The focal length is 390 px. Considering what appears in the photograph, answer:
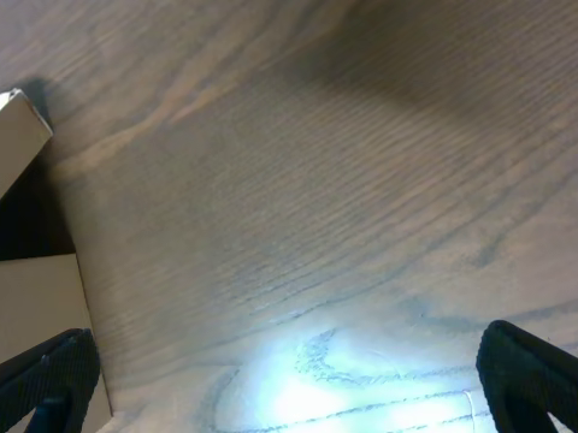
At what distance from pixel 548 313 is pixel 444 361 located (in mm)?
67

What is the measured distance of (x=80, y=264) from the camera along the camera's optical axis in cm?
30.4

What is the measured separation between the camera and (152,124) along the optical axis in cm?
28.7

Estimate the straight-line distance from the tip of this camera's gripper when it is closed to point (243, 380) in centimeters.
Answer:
20.1

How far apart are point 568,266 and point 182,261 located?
248mm

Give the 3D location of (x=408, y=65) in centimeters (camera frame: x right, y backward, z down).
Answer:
(7.5, -24.6, -9.5)

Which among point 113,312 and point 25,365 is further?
point 113,312

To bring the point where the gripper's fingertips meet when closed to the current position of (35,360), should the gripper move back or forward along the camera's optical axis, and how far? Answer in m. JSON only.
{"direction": "back", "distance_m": 0.021}

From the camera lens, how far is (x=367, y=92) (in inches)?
9.93

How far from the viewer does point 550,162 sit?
229 mm

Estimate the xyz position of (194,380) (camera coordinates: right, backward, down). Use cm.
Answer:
(-6.9, -28.4, 12.0)

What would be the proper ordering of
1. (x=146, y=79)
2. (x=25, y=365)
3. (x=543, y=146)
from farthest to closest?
(x=146, y=79)
(x=543, y=146)
(x=25, y=365)

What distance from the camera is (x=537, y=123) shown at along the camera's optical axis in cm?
23.1

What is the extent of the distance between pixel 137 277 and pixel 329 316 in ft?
0.478

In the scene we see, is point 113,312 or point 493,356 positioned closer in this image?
point 493,356

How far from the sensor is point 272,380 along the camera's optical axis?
27.1cm

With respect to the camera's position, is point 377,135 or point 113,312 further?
point 113,312

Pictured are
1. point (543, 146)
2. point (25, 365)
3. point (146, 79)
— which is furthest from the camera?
point (146, 79)

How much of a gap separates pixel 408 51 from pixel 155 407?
30.8cm

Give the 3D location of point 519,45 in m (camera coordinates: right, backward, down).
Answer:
(0.137, -0.232, -0.102)

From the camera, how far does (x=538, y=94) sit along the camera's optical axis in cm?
23.0

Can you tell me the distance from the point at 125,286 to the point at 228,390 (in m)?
0.109

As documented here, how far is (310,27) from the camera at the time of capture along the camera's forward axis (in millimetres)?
259

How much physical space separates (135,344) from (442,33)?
304 mm

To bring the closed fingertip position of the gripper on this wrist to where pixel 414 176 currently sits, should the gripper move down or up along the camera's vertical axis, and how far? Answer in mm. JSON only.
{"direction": "up", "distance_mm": 60}

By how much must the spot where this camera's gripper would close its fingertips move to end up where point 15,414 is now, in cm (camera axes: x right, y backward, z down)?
(-4.7, 2.7, 0.1)

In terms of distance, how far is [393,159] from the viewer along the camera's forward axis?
25.0 cm
